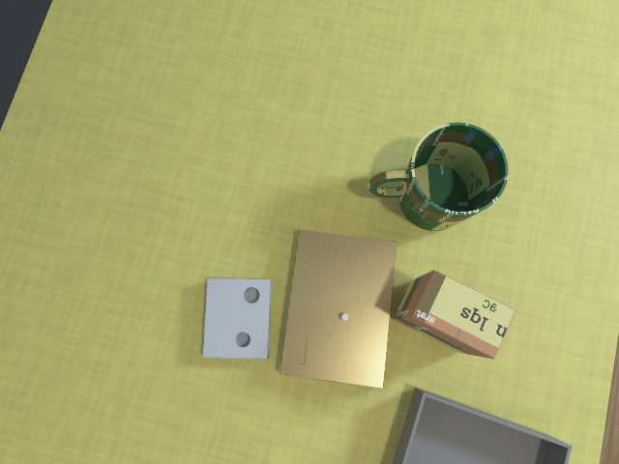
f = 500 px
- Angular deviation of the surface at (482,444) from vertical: 90 degrees
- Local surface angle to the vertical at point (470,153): 3 degrees
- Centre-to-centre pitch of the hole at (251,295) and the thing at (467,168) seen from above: 20.5 cm
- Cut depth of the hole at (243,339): 1.4 cm
